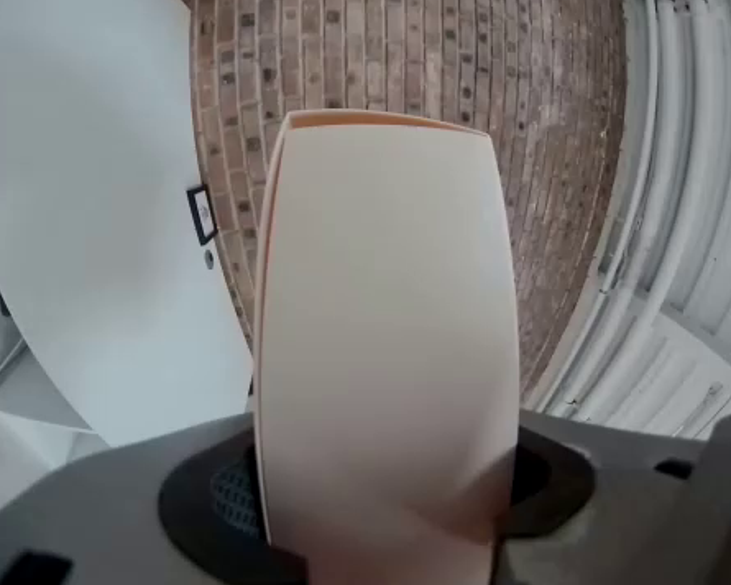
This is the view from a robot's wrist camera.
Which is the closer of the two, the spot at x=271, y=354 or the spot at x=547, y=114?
spot at x=271, y=354
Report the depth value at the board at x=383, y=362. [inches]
2.8
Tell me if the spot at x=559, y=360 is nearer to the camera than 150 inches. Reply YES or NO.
YES
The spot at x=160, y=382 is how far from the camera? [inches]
17.6
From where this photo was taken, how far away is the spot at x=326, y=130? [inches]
3.1
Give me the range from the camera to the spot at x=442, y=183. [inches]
3.1
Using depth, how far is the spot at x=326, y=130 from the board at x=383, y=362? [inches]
3.2
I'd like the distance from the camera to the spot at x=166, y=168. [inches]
18.8
